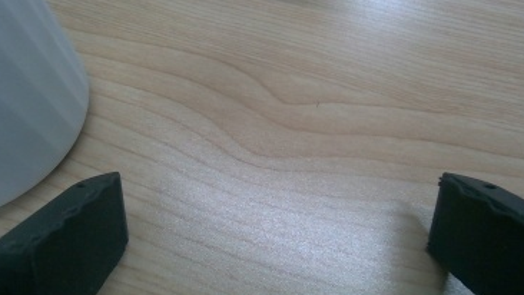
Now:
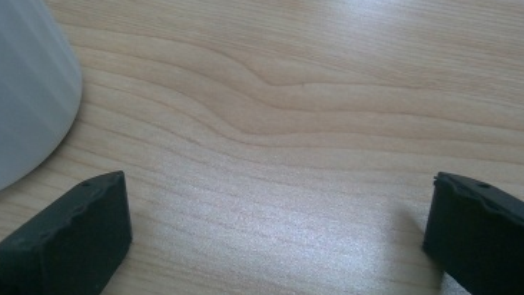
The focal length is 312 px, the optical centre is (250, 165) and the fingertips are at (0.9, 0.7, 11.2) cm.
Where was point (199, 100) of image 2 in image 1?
[209, 118]
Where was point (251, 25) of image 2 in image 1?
[266, 37]
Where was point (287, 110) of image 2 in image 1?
[300, 132]
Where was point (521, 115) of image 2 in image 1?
out of view
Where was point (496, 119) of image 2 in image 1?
[523, 150]
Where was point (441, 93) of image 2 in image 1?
[465, 119]
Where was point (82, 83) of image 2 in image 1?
[89, 94]
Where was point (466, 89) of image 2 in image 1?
[491, 115]
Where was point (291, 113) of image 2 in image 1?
[304, 135]
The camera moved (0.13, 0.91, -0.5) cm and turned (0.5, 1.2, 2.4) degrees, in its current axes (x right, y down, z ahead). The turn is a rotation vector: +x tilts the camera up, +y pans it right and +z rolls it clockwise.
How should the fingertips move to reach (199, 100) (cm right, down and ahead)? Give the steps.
Same point in image 1: (209, 118)
Lens distortion: small
With the camera's turn undone = (209, 118) rotated by (-0.5, -1.2, -2.4) degrees = (201, 123)
Disparity in y = 123 - 100 = 23 px
Pixels from centre = 123 - 165 = -42 px
Depth = (focal length * move down - pixels from centre * move ahead) / disparity = (312 * 0.91 - (-42) * (-0.5)) / 23 = (283.92 - 21) / 23 = 262.92 / 23 = 11.4 cm
Right of the camera = (x - centre x) * depth / focal length = (199 - 250) * 11.4 / 312 = -1.9 cm
Down from the camera = (y - centre y) * depth / focal length = (100 - 165) * 11.4 / 312 = -2.4 cm
From the fingertips = (right, down, depth) - fingertips = (-1.9, -2.4, 11.4) - (0.9, 0.7, 11.2) = (-2.8, -3.1, 0.2) cm
Would closing now pinch that exact spot? no
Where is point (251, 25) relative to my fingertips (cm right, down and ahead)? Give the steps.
Same point in image 1: (266, 37)
Lens distortion: small
With the camera's turn undone = (266, 37) rotated by (-0.5, -1.2, -2.4) degrees = (254, 40)
Disparity in y = 40 - 25 = 15 px
Pixels from centre = 40 - 165 = -125 px
Depth = (focal length * move down - pixels from centre * move ahead) / disparity = (312 * 0.91 - (-125) * (-0.5)) / 15 = (283.92 - 62.5) / 15 = 221.42 / 15 = 14.8 cm
Right of the camera = (x - centre x) * depth / focal length = (251 - 250) * 14.8 / 312 = 0.0 cm
Down from the camera = (y - centre y) * depth / focal length = (25 - 165) * 14.8 / 312 = -6.6 cm
From the fingertips = (right, down, depth) - fingertips = (0.0, -6.6, 14.8) - (0.9, 0.7, 11.2) = (-0.9, -7.3, 3.6) cm
Would closing now pinch that exact spot? no
